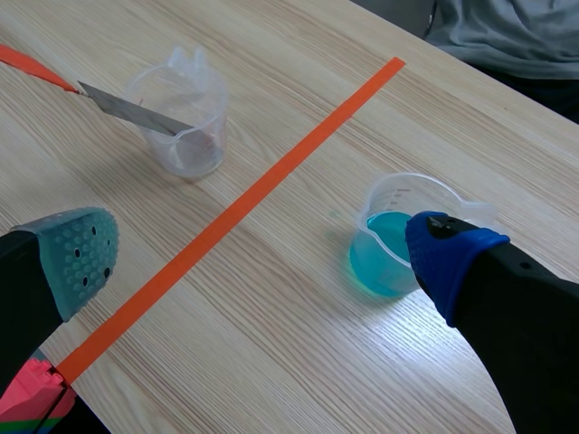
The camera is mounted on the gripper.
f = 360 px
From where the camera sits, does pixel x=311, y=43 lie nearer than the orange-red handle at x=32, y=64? no
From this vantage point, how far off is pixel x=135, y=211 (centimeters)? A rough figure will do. 36 centimeters
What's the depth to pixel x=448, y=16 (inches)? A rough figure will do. 30 inches
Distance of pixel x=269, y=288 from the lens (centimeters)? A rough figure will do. 34 centimeters
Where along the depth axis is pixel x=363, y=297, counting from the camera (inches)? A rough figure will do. 13 inches
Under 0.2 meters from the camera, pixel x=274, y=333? no
